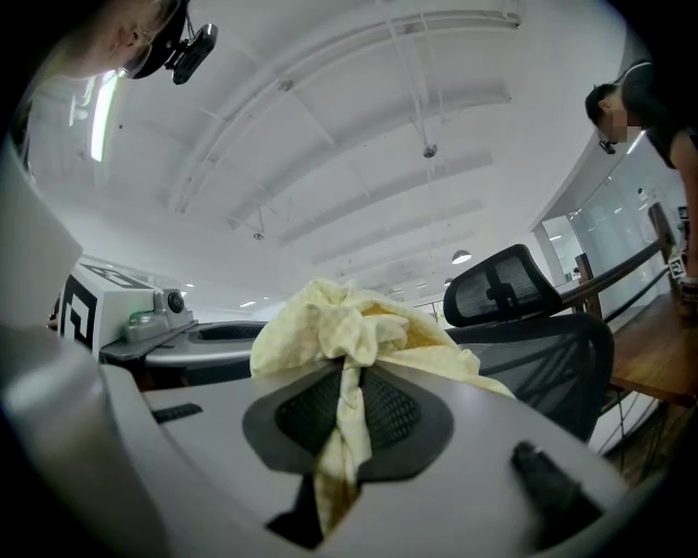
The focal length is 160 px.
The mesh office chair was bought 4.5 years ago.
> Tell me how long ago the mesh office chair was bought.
4.5 years ago
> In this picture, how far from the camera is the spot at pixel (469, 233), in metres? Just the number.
4.41
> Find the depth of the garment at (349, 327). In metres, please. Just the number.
0.10
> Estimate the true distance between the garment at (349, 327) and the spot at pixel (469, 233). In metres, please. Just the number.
5.79
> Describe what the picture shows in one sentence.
A wide-angle view shows a bunched pale yellow cloth at the gripper in a white-ceilinged room, with a black mesh office chair behind it and a person wearing headgear on each side.
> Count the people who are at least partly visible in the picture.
There are two people partly visible.
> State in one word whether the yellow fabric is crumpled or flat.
Crumpled
